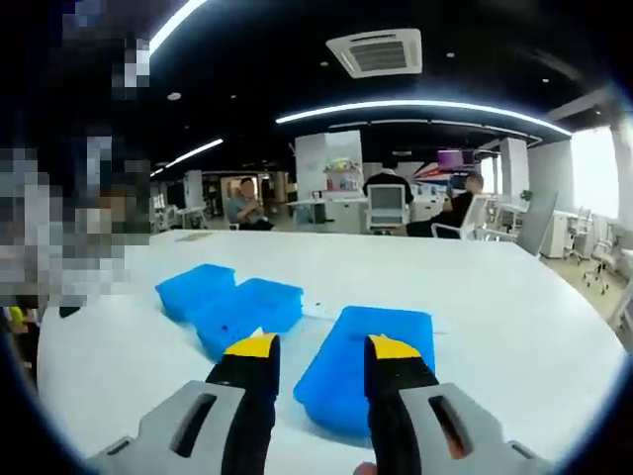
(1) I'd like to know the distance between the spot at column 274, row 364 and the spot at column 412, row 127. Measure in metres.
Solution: about 5.304 m
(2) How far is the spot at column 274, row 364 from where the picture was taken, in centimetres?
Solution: about 8.1 cm
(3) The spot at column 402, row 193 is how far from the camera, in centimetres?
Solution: about 225.2 cm
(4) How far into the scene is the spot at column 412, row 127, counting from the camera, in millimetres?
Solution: about 4095 mm
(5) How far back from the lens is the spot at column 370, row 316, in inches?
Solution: about 11.0 in
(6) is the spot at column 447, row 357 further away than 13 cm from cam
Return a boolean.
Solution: true
